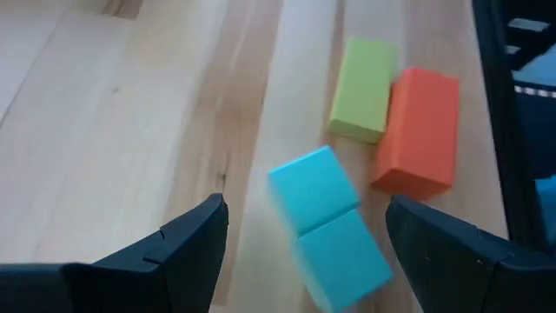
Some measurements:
Input: Sideways move to line up with the orange-red block @ (418, 130), please. Report lengths in mm.
Output: 58 right
Input: Along the approach axis only, how far from the fingertips to the orange-red block @ (418, 130)? Report lengths in mm. Leave out the unit.
Output: 39
Input: Along the approach direction, how far must the gripper still advance to reach the green block @ (364, 87)? Report lengths in mm. Leave out the unit.
Output: 70
